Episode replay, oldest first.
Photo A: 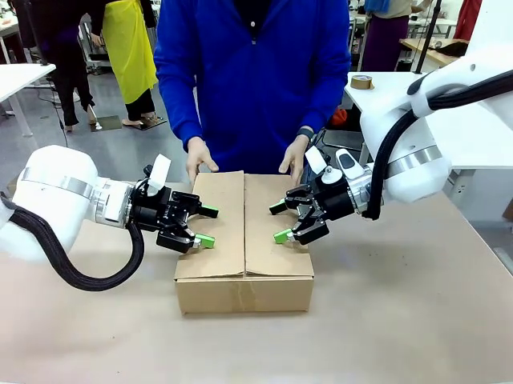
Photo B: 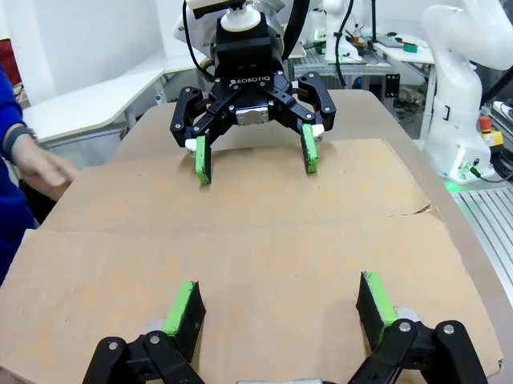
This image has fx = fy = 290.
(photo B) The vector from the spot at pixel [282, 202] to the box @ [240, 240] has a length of 54 mm.
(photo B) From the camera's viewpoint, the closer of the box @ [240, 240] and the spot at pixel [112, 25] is the box @ [240, 240].
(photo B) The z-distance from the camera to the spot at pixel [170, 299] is 151 mm.
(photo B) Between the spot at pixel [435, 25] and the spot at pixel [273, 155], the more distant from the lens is the spot at pixel [435, 25].
